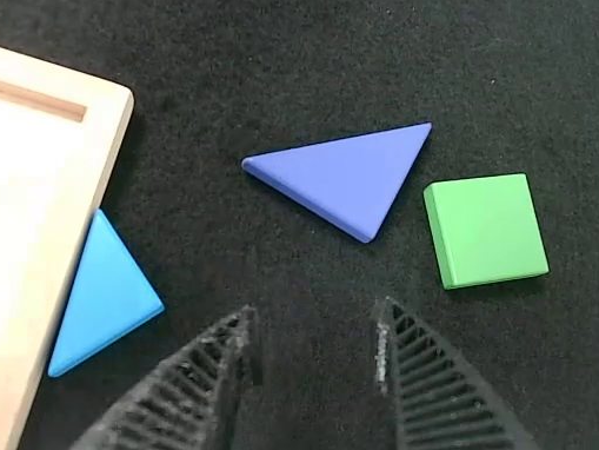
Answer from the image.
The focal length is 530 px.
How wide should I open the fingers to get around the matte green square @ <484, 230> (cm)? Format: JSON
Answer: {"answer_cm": 3.6}
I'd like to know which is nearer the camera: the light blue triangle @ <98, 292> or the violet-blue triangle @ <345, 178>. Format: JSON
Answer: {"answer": "light blue triangle"}
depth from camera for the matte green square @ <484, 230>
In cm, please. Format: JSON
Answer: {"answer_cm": 17.6}
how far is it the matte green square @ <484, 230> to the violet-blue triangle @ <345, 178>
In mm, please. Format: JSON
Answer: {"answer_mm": 49}
